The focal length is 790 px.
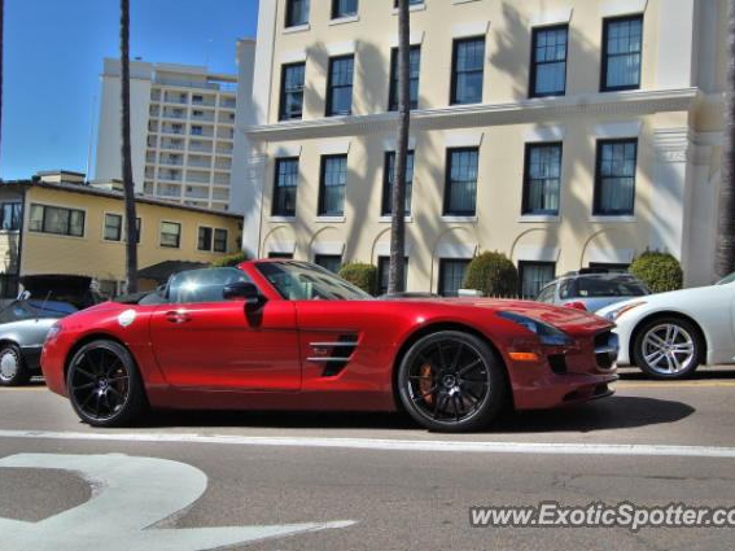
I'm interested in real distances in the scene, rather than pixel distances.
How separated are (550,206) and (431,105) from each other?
4.66 metres

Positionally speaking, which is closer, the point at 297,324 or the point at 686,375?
the point at 297,324

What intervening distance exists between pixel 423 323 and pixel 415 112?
17935mm

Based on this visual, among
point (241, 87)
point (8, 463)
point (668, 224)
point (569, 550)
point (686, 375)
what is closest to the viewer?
point (569, 550)

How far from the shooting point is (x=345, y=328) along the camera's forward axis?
19.3 ft

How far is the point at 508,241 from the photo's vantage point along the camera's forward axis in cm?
2145

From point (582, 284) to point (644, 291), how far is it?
94 cm

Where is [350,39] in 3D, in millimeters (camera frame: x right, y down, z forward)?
(-522, -7316, 24422)

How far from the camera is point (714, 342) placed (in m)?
8.18

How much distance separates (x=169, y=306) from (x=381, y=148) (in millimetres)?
17491

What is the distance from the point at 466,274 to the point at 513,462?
670 inches

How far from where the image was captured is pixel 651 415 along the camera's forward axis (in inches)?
240

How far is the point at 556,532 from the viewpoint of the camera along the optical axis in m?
3.55

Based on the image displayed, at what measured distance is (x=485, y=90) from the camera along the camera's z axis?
22013 mm

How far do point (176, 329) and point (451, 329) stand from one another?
2358 millimetres

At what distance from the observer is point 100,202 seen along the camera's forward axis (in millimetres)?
36135

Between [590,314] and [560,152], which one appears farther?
[560,152]

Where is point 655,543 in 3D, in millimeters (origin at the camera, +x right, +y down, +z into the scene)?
(1231, 1148, 3368)

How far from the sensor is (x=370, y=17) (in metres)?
24.1

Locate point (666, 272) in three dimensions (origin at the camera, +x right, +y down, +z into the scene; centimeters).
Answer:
(697, -6, 1832)

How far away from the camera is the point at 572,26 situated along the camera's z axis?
20870 millimetres

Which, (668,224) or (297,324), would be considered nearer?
(297,324)

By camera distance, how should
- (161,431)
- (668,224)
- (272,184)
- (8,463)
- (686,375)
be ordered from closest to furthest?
(8,463) → (161,431) → (686,375) → (668,224) → (272,184)
